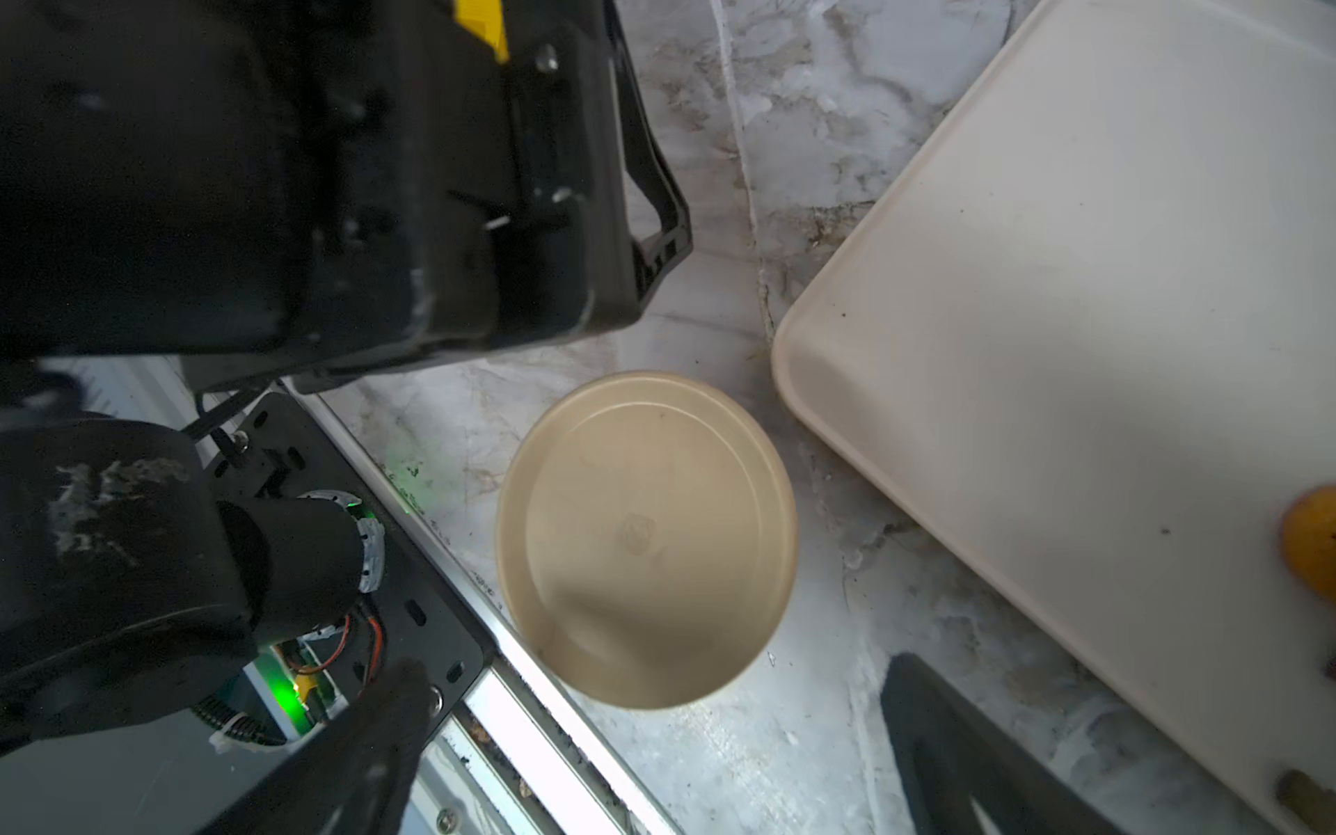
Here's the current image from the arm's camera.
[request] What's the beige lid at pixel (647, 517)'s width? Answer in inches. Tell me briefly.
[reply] 3.1 in
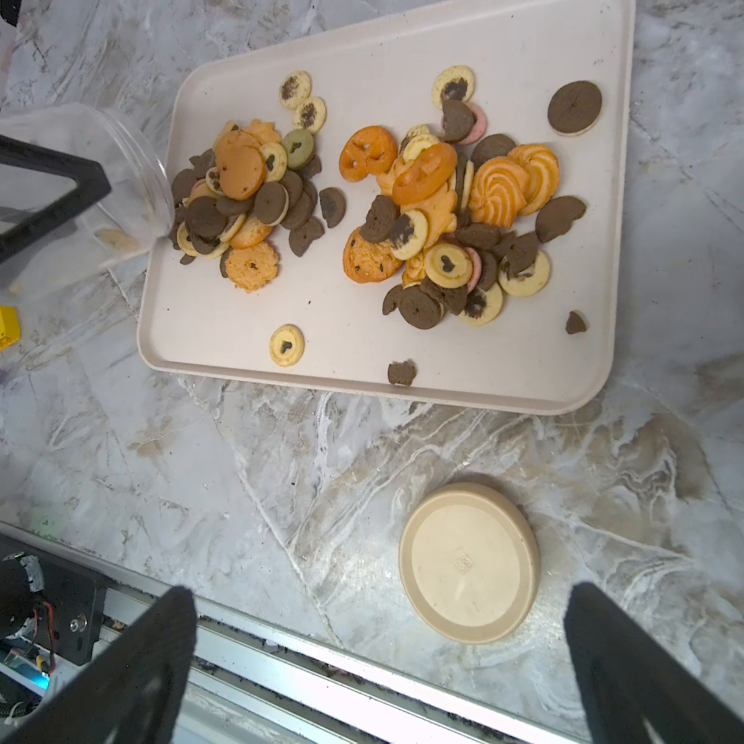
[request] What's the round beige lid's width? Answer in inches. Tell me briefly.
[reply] 3.2 in
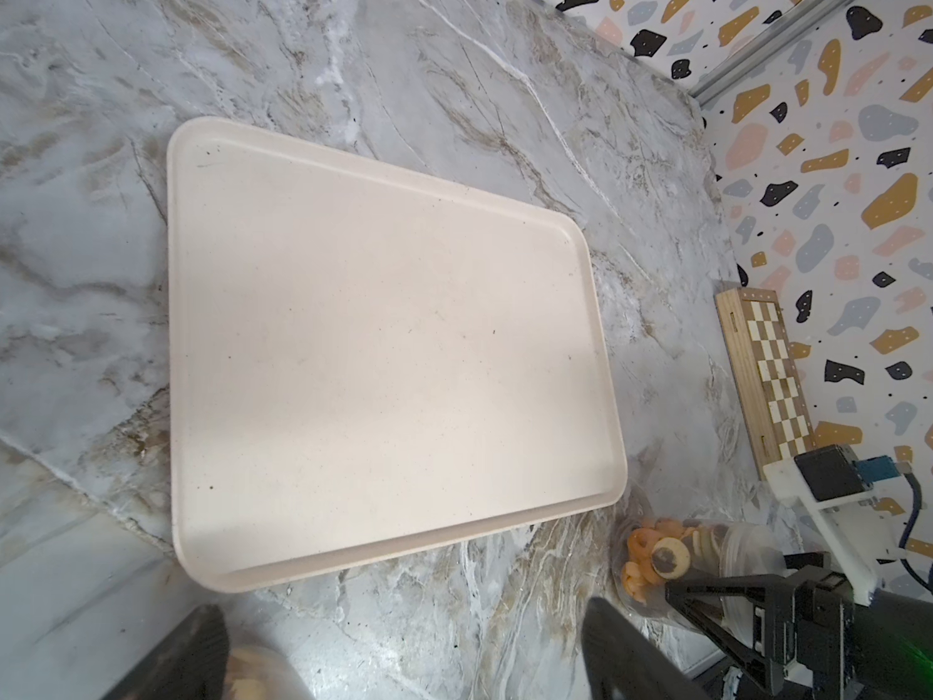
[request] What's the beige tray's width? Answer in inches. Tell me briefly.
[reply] 10.7 in
